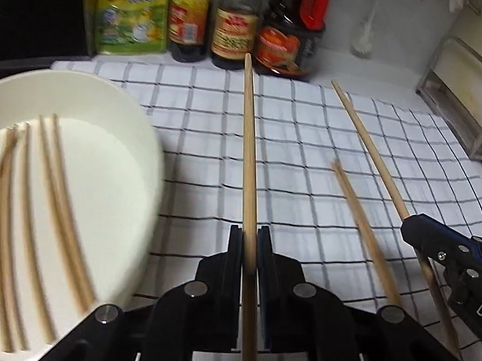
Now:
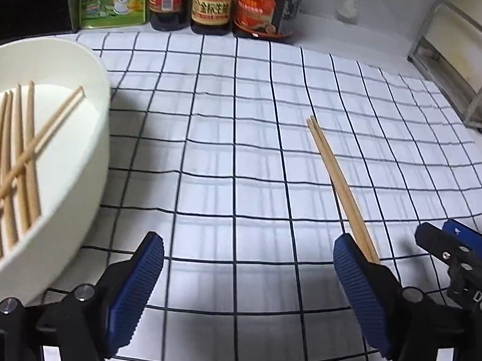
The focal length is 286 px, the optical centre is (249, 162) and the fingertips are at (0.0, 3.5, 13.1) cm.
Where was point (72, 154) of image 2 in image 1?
[114, 199]
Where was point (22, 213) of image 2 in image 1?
[64, 260]
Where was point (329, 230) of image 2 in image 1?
[356, 271]
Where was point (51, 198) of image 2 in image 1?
[96, 246]
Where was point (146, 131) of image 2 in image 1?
[180, 175]
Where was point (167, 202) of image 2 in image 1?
[209, 250]
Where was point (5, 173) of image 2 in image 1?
[37, 214]
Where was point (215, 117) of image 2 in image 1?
[247, 161]
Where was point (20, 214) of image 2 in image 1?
[62, 261]
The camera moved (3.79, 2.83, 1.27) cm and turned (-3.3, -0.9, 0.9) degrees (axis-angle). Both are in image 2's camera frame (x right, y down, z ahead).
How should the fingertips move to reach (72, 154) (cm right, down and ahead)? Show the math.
In image 1: (114, 199)
Lens distortion: too large to triangulate
Estimated depth ≈ 20.9 cm
Right of the camera ≈ -14.9 cm
Down from the camera ≈ -0.7 cm
From the fingertips = (right, down, depth) - fingertips = (-14.9, -0.7, 20.9) - (0.0, 3.5, 13.1) = (-14.9, -4.2, 7.8) cm
Between the fingers? no
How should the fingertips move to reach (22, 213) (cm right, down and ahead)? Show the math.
In image 1: (64, 260)
Lens distortion: too large to triangulate
Estimated depth ≈ 16.2 cm
Right of the camera ≈ -17.0 cm
Down from the camera ≈ 3.8 cm
From the fingertips = (right, down, depth) - fingertips = (-17.0, 3.8, 16.2) - (0.0, 3.5, 13.1) = (-17.0, 0.3, 3.1) cm
Between the fingers? no
